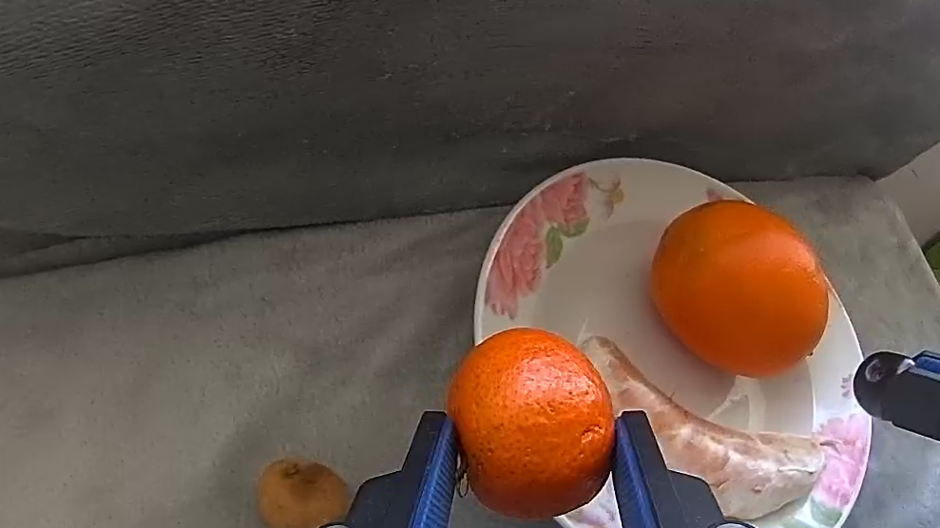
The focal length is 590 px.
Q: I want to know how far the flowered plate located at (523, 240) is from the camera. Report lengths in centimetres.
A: Close to 21.4 centimetres.
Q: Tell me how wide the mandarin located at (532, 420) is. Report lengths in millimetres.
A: Around 32 millimetres across.
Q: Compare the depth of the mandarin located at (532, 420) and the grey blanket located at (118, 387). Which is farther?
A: The grey blanket is deeper.
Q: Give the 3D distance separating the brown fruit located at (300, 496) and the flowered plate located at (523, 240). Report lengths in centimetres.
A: The distance is about 11.8 centimetres.
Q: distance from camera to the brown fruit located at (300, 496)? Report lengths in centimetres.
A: I'd estimate 14.9 centimetres.
